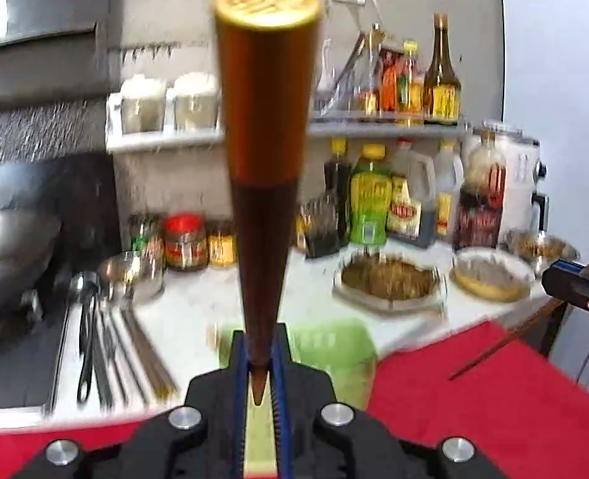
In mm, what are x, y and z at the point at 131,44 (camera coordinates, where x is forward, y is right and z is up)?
(631, -302, 376)

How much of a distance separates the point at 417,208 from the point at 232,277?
459mm

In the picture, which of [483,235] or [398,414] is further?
[483,235]

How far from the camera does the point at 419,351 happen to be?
0.542m

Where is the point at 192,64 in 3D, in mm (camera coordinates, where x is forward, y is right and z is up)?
(695, -195, 345)

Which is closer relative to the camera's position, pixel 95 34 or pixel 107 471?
pixel 107 471

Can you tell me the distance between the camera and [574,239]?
34.66 inches

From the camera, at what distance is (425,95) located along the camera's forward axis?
0.819 metres

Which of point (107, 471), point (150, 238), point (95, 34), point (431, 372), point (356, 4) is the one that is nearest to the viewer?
point (107, 471)

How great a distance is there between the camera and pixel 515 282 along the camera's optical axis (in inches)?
26.66

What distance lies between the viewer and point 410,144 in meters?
0.904

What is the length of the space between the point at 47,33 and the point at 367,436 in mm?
744

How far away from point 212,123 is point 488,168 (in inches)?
23.99

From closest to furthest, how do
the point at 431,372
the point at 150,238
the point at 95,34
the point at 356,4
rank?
the point at 431,372 → the point at 95,34 → the point at 150,238 → the point at 356,4

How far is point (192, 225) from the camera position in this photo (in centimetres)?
74.7

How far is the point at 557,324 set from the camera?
0.882 metres

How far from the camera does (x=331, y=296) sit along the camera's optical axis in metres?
0.708

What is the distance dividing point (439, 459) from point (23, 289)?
59.1 centimetres

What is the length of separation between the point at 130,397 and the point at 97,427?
2.63 inches

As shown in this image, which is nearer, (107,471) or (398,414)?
(107,471)

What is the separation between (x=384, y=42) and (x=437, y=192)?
0.378m

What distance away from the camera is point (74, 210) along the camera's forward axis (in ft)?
2.261

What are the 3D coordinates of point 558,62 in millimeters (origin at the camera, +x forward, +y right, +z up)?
(814, 745, 484)
